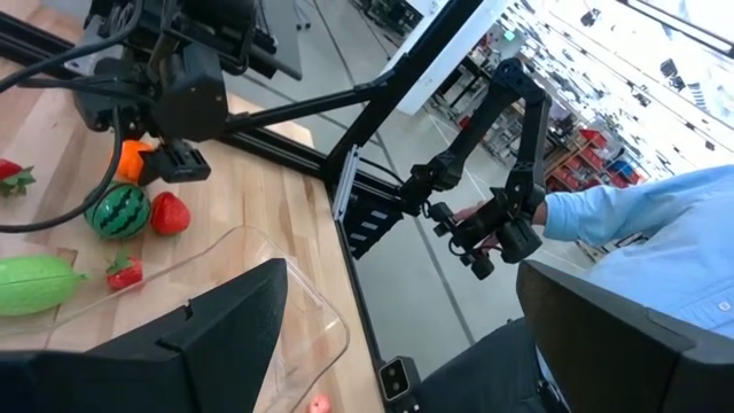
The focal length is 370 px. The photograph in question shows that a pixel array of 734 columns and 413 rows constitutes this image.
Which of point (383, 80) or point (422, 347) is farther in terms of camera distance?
point (422, 347)

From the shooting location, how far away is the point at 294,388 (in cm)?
42.6

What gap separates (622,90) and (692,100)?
625mm

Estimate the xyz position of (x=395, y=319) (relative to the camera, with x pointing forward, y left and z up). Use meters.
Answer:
(2.006, -0.136, -0.588)

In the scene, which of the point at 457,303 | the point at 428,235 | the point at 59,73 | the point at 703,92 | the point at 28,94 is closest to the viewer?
the point at 28,94

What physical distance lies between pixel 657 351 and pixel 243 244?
51.6 centimetres

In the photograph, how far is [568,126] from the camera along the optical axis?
4444mm

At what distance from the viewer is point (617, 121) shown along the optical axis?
414.3cm

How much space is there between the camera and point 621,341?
0.068m

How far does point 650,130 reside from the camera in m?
3.979

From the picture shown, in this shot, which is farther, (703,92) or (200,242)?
(703,92)

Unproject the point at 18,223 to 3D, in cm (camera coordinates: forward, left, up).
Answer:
(35.8, 34.1, -1.2)

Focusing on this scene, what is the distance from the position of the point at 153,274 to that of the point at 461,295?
244.2 cm

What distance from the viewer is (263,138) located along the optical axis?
0.707 meters

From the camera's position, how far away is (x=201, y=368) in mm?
63

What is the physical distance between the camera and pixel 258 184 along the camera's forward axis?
635 millimetres

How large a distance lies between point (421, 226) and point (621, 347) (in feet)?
9.524
